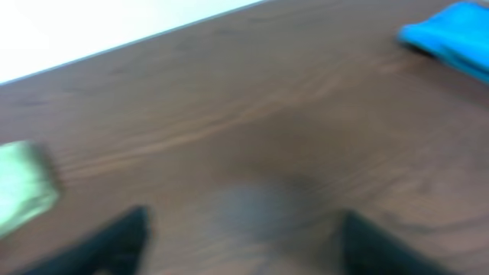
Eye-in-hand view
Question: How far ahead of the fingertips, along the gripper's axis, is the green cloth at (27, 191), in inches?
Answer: The forward offset of the green cloth at (27, 191) from the gripper's fingertips along the approach axis is 7.5 inches.

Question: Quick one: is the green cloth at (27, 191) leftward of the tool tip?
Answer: Yes.

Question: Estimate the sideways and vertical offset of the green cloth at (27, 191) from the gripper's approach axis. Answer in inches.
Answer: In the gripper frame, pointing the fingers straight at the green cloth at (27, 191) calls for a shift of 11.2 inches to the left and 5.1 inches down.

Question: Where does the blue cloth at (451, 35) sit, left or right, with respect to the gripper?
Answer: To grasp the blue cloth at (451, 35), the jaws have to slide right.

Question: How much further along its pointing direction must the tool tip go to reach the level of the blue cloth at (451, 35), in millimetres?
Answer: In the pointing direction, the distance still to close between the jaws and the blue cloth at (451, 35) is 307 millimetres.

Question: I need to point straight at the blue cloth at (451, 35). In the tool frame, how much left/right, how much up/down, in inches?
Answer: To center the blue cloth at (451, 35) on the tool axis, the gripper moves 11.6 inches to the right and 2.2 inches up.

